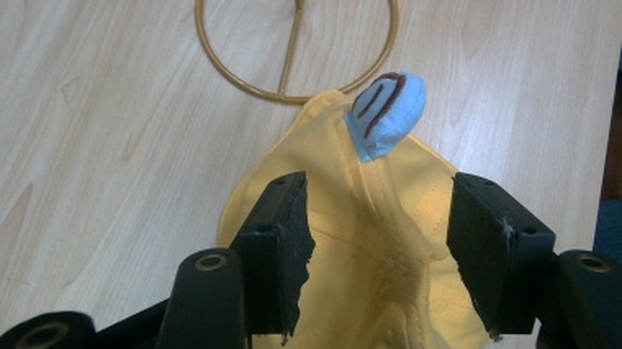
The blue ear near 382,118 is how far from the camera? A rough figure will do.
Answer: Approx. 13 cm
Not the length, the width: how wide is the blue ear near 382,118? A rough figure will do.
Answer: Approx. 4 cm
